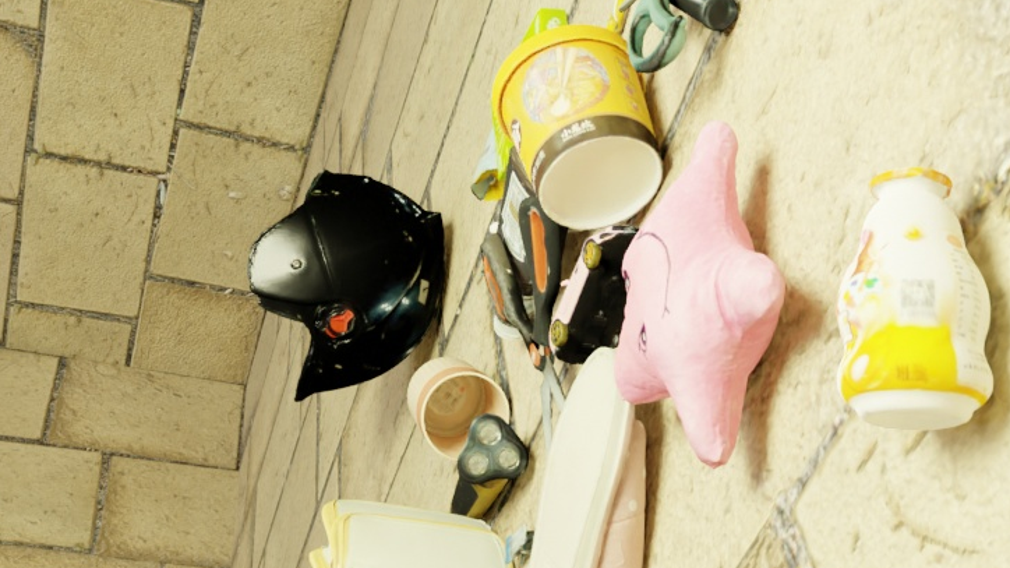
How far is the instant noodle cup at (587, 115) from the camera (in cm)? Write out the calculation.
Opposite edges: (577, 24), (577, 231)
True size across the view ≈ 15.4 cm
Apparent size = 231 - 24 = 207 px
Focal length ≈ 1280 px
Distance from the camera = focal length · true size / apparent size = 1280 · 15.4 / 207 = 95.2 cm
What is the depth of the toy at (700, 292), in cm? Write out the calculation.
Opposite edges: (728, 126), (632, 405)
True size across the view ≈ 17.2 cm
Apparent size = √((728 - 632)² + (405 - 126)²) = 295 px
Distance from the camera = focal length · true size / apparent size = 1280 · 17.2 / 295 = 74.6 cm
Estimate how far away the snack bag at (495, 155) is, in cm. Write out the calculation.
Opposite edges: (553, 7), (480, 200)
True size across the view ≈ 20.1 cm
Apparent size = √((553 - 480)² + (200 - 7)²) = 206 px
Distance from the camera = focal length · true size / apparent size = 1280 · 20.1 / 206 = 124.9 cm
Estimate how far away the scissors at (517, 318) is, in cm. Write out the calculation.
Opposite edges: (545, 217), (545, 440)
True size across the view ≈ 17.7 cm
Apparent size = 440 - 217 = 223 px
Distance from the camera = focal length · true size / apparent size = 1280 · 17.7 / 223 = 101.6 cm
